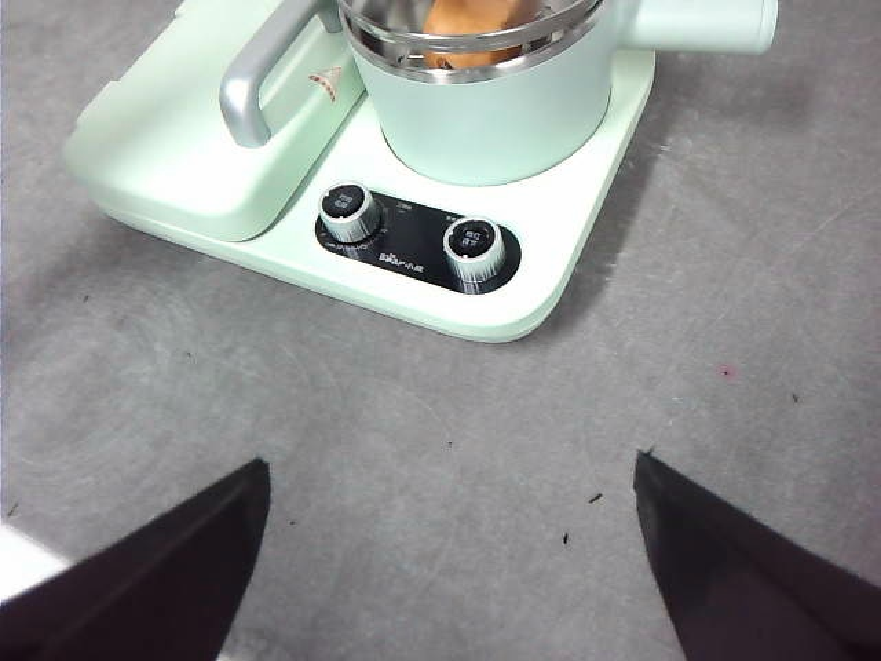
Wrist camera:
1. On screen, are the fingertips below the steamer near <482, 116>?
Yes.
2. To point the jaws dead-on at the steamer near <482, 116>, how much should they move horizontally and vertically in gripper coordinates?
You'd move 16mm right and 58mm up.
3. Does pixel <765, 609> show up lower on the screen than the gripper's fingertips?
Yes.
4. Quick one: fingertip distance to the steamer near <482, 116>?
It measures 256mm.
